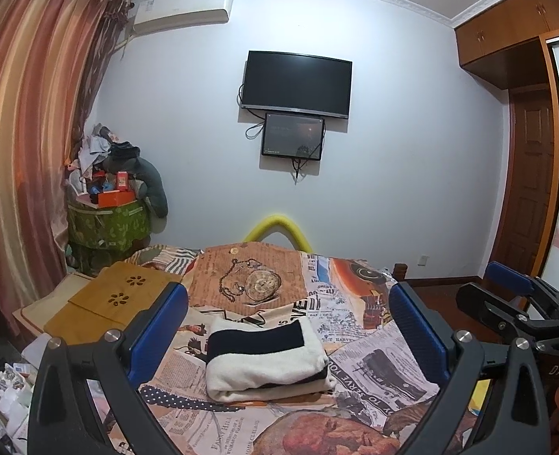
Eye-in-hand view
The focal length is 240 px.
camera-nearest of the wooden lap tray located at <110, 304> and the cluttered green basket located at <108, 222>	The wooden lap tray
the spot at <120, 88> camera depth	1.5 meters
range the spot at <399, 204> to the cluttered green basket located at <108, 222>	2.1 meters
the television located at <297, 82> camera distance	1.4 meters
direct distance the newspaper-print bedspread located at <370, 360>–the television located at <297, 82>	1.6 meters
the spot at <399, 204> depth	1.7 meters
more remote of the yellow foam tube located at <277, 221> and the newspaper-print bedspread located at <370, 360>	The yellow foam tube
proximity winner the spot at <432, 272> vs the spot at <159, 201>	The spot at <159, 201>
